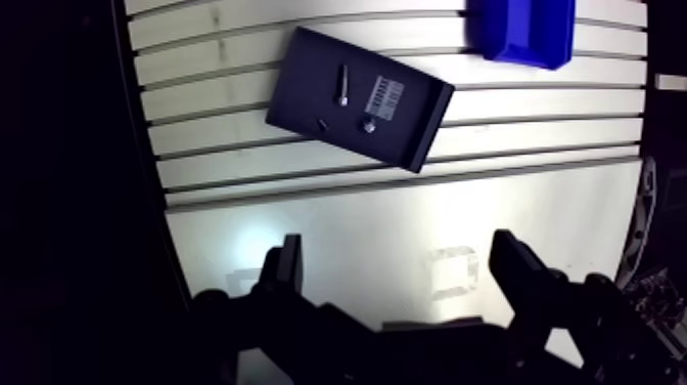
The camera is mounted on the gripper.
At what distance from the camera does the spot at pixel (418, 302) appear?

614 millimeters

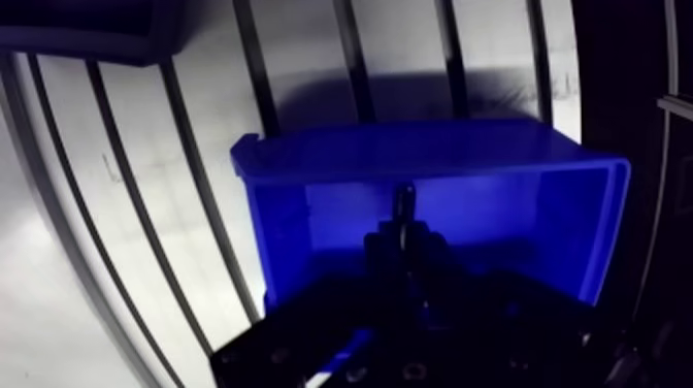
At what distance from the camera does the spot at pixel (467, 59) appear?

186 millimeters

